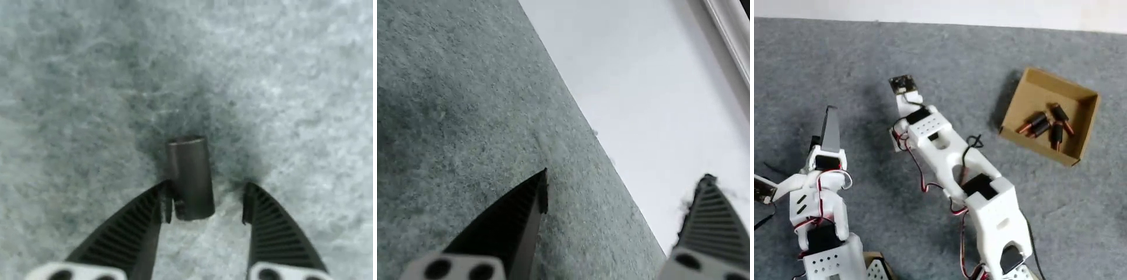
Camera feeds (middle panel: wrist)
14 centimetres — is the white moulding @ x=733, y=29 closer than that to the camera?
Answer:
no
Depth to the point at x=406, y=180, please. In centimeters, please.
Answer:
about 17.2 centimetres
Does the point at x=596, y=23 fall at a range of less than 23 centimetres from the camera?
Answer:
no
